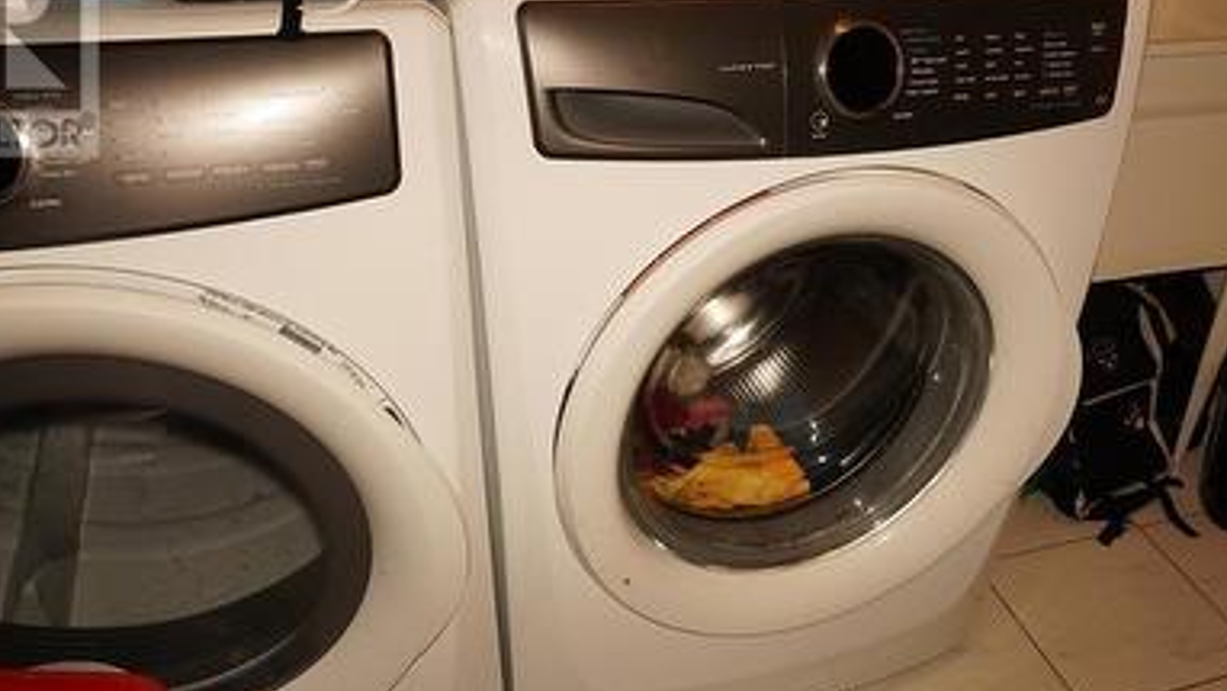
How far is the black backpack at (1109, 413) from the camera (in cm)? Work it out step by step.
Edges: (1092, 284), (1118, 539)
True span ~ 37.7 cm
Span in pixels = sqrt((1118 - 1092)**2 + (539 - 284)**2) = 256 px
Focal length ~ 1010 px
Depth = focal length * true span / span in pixels = 1010 * 37.7 / 256 = 148.7 cm
